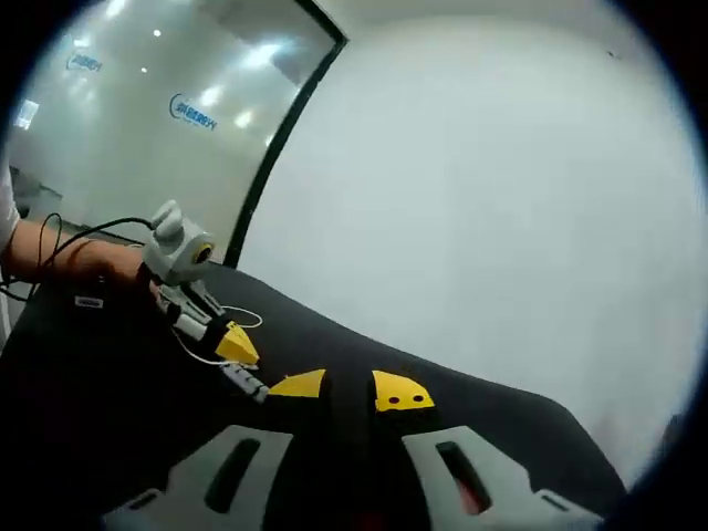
Report the depth value at point 356,428. Roughly is fine. Say it as you would aloud. -> One hundred eighty-five millimetres.
Which has the larger depth value, point 499,353 or point 241,267? -> Point 241,267.
From the camera's point of view, which is nearer: point 293,403 or point 239,323? -> Point 293,403.
What's the distance to point 550,285 from the camera position? Roughly is fine. Say it as you would aloud. -> Three hundred eighty-six millimetres.
depth of point 479,215
Roughly is fine. Say it as you would aloud. -> Five hundred seven millimetres.
Measure the straight-line distance from point 241,267 to point 499,353. Roughly is fine. Say it as you would aloud. -> One thousand one millimetres.
